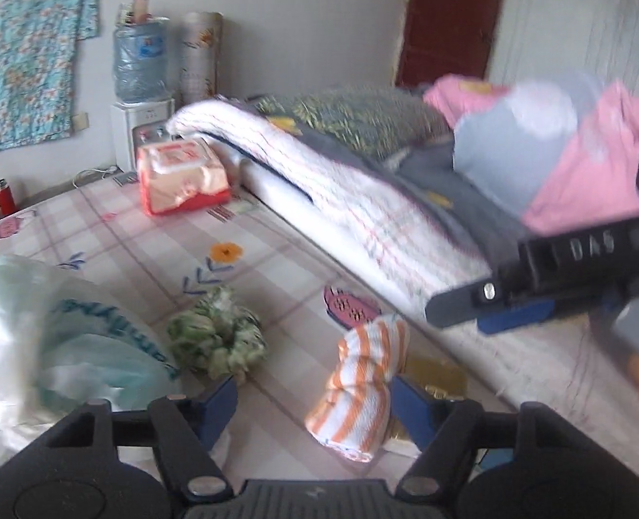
depth gap the surface at (122, 148) vs the surface at (576, 116):
114.5 centimetres
distance between the surface at (617, 393) and the surface at (576, 116):
35.6 centimetres
farther one between the surface at (507, 22) and the surface at (568, 140):
the surface at (507, 22)
the surface at (598, 153) depth value:
35.4 centimetres
